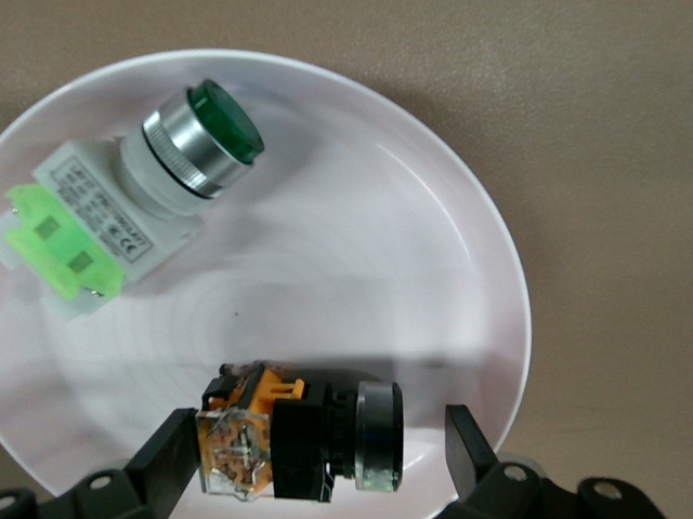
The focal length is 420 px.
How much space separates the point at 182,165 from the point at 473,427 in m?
0.11

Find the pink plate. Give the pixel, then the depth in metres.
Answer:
(478,282), 0.139 metres

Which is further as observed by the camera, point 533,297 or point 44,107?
point 533,297

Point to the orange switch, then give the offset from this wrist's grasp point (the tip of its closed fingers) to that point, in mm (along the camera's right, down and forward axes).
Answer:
[304, 438], offset (-3, -3, -31)

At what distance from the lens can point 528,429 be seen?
166 millimetres

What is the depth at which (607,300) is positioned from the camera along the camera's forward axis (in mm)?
147

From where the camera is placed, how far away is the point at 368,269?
14.2cm

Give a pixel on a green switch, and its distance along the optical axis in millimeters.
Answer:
(142, 205), 110 millimeters

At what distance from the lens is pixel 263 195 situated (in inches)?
5.28

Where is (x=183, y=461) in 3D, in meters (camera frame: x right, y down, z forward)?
(-0.055, 0.066, 0.138)

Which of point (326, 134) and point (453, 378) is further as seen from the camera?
point (453, 378)

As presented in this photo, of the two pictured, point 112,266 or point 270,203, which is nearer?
point 112,266

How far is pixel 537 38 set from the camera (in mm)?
120

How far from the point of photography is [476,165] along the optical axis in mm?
133

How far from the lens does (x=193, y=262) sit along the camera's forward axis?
143mm

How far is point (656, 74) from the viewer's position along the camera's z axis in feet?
0.40

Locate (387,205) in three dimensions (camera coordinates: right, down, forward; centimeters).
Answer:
(1.2, -1.8, 13.4)

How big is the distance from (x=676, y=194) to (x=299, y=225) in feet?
0.40

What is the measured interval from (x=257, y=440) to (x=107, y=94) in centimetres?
11.2

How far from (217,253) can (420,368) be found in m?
0.08
